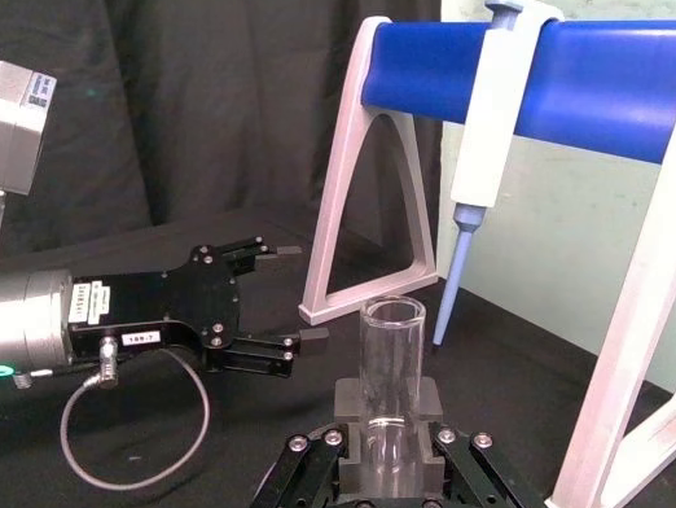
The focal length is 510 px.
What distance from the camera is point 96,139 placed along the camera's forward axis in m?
0.638

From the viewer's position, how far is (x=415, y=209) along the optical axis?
535mm

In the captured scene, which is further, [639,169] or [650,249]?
[639,169]

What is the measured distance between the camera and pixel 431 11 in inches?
30.36

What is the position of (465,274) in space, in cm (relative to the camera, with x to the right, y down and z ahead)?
(25.3, 3.9, 101.0)

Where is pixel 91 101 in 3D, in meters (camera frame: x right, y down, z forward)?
(-0.301, -0.186, 0.618)

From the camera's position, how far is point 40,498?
1.078 ft

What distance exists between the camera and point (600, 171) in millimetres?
717

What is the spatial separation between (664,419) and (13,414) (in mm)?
483

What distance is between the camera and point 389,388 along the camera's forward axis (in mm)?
142

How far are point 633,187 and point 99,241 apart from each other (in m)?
0.721

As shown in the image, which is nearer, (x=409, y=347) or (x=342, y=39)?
(x=409, y=347)

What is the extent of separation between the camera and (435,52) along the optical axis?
14.46 inches

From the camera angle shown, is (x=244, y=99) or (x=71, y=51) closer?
(x=71, y=51)

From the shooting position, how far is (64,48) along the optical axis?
58.0 centimetres

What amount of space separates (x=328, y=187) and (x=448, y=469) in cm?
35.8

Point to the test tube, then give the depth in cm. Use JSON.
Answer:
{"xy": [393, 358], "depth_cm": 14.0}

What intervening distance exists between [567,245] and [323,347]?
2.000 feet
